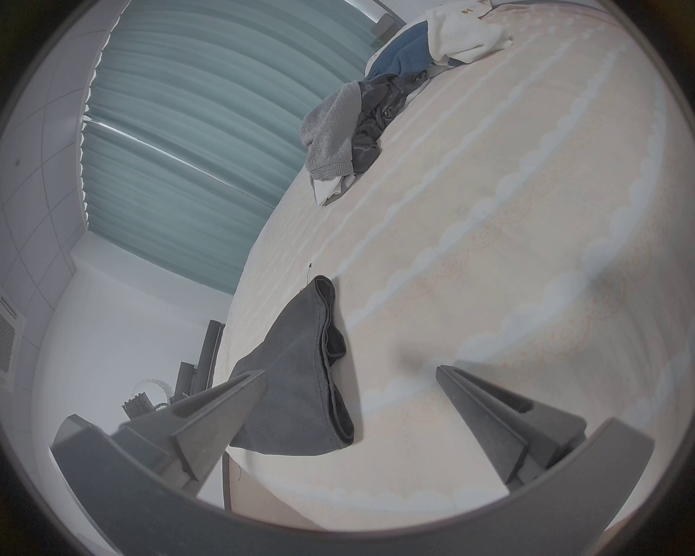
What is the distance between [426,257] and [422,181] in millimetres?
93

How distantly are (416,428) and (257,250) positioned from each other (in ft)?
3.889

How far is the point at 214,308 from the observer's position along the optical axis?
2232 mm

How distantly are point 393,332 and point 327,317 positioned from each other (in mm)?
71

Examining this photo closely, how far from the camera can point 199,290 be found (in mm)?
2187

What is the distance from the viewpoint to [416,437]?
0.091 m

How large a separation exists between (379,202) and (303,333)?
0.179 m

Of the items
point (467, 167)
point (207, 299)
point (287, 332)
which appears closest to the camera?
point (467, 167)

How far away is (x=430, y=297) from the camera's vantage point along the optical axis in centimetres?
12.6

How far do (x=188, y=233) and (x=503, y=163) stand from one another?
2.484 m

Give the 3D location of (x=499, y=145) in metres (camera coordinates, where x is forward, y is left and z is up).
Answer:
(0.111, -0.130, 0.113)

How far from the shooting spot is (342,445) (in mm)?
113

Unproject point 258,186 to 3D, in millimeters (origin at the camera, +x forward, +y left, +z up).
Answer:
(1458, 785, 810)

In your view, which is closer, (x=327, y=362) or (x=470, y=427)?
(x=470, y=427)

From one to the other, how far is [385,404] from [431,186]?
19.2 cm

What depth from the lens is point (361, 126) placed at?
28.3 cm

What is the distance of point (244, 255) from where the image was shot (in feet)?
6.664

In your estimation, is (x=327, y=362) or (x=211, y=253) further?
(x=211, y=253)

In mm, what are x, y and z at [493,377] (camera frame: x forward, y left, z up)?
(75, -76, -51)

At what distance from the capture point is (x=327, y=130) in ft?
0.861

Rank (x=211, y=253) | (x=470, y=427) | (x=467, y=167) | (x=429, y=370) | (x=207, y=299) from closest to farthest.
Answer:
(x=470, y=427) < (x=429, y=370) < (x=467, y=167) < (x=211, y=253) < (x=207, y=299)

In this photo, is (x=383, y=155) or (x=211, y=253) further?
(x=211, y=253)

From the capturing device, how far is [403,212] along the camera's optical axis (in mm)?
181
